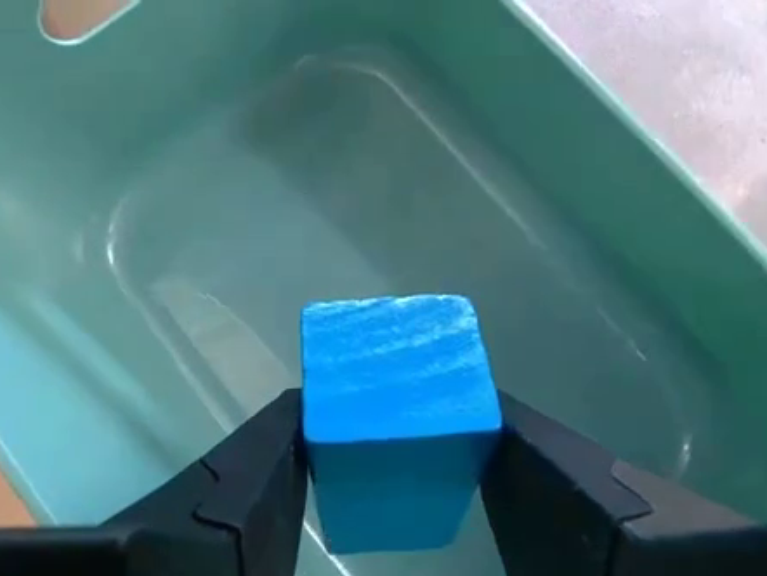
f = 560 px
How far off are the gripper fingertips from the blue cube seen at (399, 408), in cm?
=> 2.5cm
